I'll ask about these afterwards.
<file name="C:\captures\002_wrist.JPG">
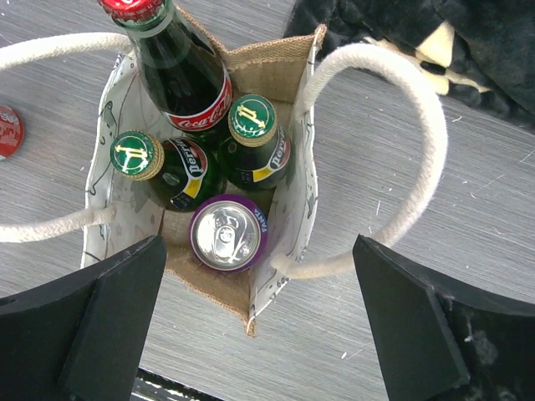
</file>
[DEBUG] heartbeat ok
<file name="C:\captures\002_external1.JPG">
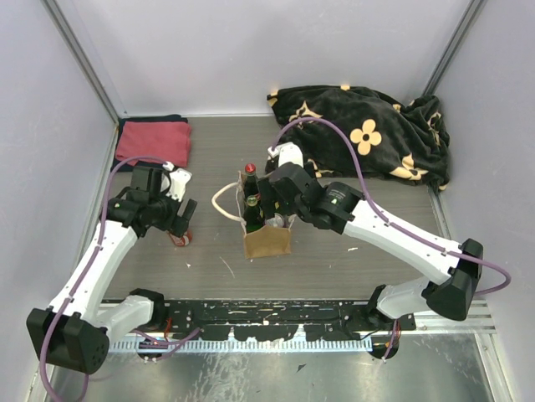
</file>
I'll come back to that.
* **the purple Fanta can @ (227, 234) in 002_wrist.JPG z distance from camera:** 254 mm
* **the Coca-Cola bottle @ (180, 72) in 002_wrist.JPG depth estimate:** 181 mm
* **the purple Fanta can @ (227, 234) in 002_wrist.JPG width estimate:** 60 mm
